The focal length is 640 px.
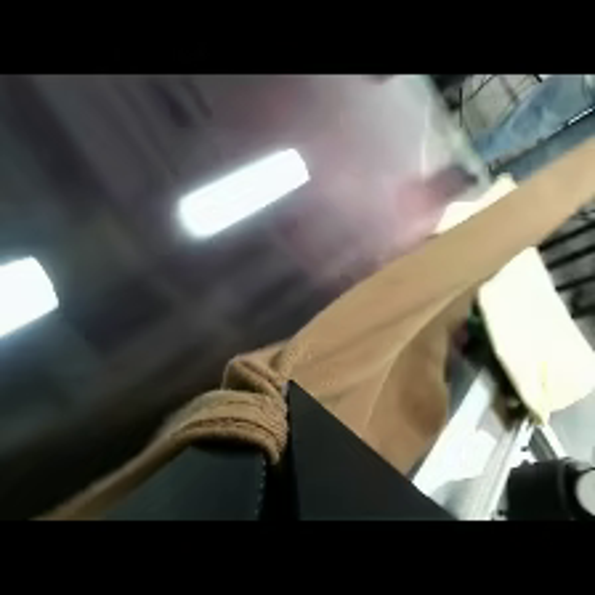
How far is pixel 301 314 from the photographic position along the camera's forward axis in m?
0.670

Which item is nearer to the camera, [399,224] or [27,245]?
[27,245]

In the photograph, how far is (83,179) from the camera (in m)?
0.540

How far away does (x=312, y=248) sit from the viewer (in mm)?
720

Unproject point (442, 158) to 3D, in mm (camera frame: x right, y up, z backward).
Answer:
(268, 243, -1034)

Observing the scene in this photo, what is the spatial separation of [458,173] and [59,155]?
717mm

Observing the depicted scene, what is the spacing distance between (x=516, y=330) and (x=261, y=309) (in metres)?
0.447

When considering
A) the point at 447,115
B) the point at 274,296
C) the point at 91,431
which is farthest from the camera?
the point at 447,115

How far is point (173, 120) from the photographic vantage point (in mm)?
642

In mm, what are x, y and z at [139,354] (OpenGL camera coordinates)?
(-112, -38, -517)

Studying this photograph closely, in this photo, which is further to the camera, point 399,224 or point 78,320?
point 399,224

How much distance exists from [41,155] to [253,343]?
24.9 cm

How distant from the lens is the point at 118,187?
22.15 inches

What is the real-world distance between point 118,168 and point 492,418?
1.984 feet

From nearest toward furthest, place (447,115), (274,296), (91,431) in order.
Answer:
(91,431) < (274,296) < (447,115)

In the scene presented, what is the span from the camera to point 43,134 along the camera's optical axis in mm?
530

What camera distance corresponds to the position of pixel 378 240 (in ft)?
2.693

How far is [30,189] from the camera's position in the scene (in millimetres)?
501

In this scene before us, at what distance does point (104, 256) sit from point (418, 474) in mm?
425

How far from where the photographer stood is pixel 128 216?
0.558 meters

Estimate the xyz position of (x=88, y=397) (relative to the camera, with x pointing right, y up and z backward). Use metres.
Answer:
(-0.140, -0.067, -0.474)

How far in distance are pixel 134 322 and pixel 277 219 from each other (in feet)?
0.773
